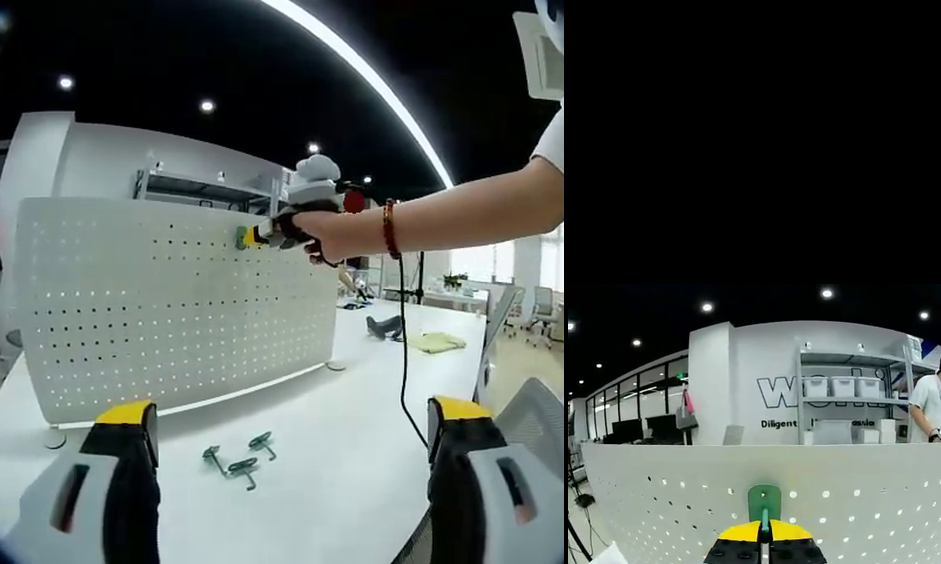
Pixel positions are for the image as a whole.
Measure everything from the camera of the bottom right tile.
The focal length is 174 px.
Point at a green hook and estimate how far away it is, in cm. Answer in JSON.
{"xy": [764, 501], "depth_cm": 12.5}
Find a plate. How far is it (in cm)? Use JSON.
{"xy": [877, 508], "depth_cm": 11.9}
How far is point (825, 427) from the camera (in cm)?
198.0
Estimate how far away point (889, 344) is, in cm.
203.1
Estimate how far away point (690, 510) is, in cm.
15.5
